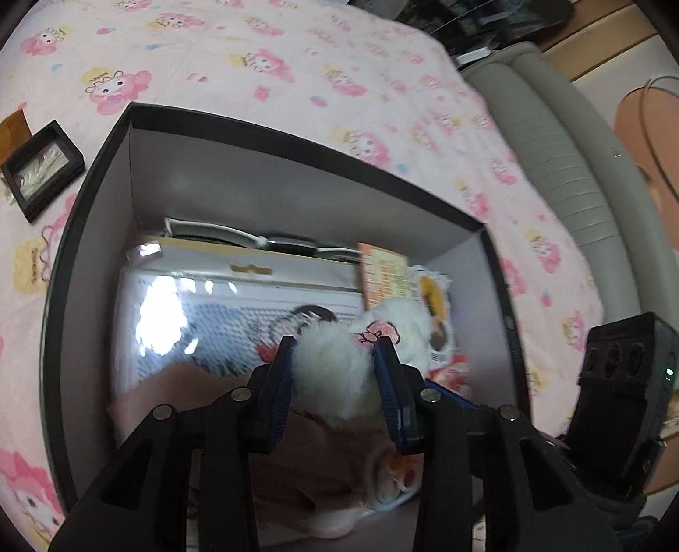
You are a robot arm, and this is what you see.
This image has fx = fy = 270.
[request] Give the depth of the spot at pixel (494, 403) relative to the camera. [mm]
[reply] Estimated at 202 millimetres.
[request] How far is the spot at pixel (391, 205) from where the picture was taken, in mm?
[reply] 195 millimetres, roughly.
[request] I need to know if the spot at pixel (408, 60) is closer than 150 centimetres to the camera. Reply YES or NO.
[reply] YES.
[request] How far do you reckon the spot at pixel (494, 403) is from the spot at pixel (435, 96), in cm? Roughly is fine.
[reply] 72 centimetres or so.
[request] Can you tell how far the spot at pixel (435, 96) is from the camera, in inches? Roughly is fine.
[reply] The depth is 23 inches.
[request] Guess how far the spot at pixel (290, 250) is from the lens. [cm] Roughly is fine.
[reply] Estimated at 21 centimetres.
